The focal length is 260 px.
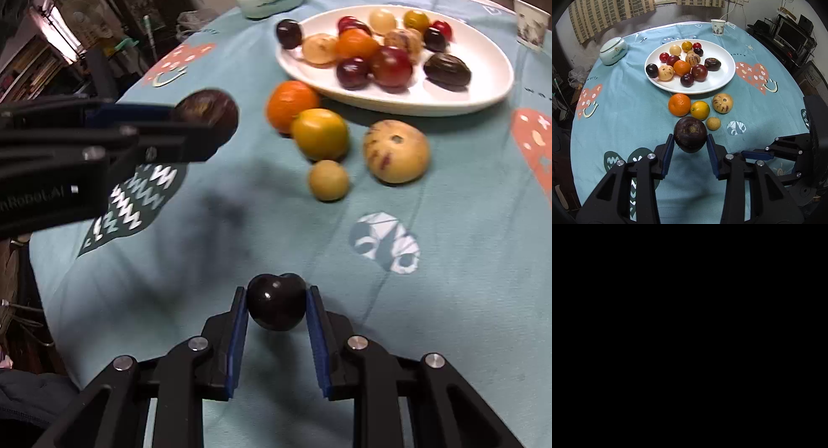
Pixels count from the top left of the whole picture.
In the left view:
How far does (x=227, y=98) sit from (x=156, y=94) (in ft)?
0.985

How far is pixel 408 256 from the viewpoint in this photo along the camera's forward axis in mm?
138

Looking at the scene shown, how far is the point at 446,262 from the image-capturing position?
128mm

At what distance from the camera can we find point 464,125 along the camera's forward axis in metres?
0.159

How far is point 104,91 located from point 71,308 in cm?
208.0

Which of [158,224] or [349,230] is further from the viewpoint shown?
[158,224]

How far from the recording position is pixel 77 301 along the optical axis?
20.0 cm

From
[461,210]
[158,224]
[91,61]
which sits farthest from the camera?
[91,61]

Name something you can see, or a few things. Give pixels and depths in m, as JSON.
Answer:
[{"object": "small dark plum", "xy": [276, 300], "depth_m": 0.113}]

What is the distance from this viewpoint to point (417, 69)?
196 mm

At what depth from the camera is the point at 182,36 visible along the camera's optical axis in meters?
0.989

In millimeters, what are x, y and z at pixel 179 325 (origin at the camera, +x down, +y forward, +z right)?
(69, 159, -66)

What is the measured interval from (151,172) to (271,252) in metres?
0.164

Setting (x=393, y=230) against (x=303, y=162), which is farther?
(x=303, y=162)

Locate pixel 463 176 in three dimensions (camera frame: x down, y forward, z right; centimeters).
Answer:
(-3.5, 14.5, 13.2)

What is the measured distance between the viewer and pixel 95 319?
183mm

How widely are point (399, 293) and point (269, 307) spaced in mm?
75

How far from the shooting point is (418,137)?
0.463 feet
